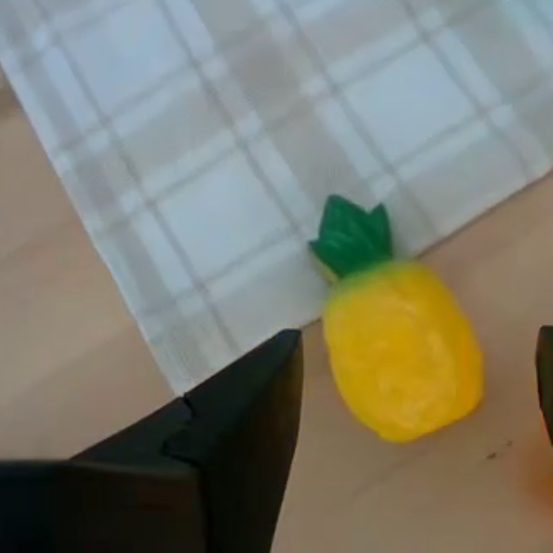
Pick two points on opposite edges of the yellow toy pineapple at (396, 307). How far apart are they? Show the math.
Real size ≈ 4.0 cm
Edge pixels: (325, 336), (446, 288)
Apparent size = √((446 − 325)² + (336 − 288)²) = 130 px
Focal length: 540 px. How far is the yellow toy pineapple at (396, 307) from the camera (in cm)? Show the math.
Depth = focal length × real size / apparent size = 540 × 4.0 / 130 = 16.6 cm
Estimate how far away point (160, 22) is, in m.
0.199
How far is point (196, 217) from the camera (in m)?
0.194
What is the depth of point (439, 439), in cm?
18.6
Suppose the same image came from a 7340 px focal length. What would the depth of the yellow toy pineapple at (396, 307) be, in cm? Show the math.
Depth = focal length × real size / apparent size = 7340 × 4.0 / 130 = 225.8 cm
